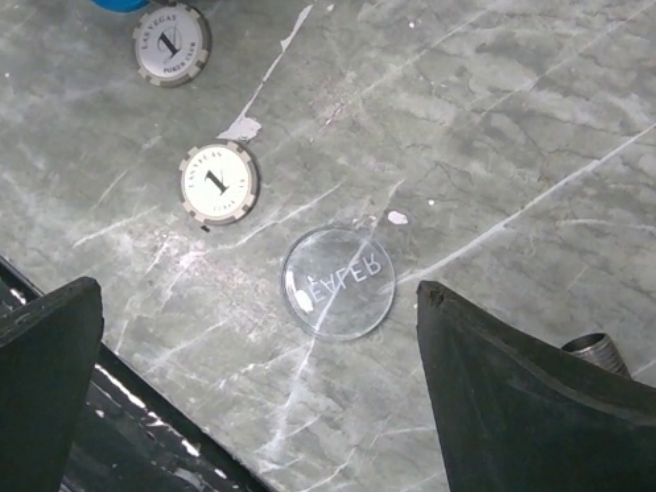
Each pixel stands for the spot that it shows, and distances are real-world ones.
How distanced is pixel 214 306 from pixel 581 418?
213mm

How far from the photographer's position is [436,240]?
0.246 m

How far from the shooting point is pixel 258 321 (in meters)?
0.263

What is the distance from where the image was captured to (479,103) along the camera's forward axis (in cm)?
23.9

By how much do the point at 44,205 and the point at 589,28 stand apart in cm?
26.2

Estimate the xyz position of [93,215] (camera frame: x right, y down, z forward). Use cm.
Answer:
(-11.8, -1.5, 27.7)

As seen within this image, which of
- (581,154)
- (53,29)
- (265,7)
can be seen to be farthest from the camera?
(53,29)

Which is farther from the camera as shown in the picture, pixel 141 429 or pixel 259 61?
pixel 141 429

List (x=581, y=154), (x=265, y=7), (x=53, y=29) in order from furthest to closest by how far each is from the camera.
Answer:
(x=53, y=29) → (x=265, y=7) → (x=581, y=154)

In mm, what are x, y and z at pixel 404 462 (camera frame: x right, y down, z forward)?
(32, 93, 254)

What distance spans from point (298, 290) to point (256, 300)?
2.1cm

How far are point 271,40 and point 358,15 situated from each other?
4.0 cm

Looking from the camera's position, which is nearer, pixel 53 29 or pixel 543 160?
pixel 543 160

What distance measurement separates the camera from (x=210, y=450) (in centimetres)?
27.2

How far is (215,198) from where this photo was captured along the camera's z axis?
26.1cm

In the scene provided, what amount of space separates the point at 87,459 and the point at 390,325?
16.8 cm

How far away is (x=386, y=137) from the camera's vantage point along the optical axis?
0.811 ft

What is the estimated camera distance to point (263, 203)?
260mm

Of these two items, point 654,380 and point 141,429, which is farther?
point 141,429

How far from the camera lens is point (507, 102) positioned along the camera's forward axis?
0.237 m

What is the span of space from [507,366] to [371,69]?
0.180m

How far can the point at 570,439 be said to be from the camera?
74mm

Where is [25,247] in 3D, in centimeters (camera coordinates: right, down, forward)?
(-15.8, 0.1, 28.6)
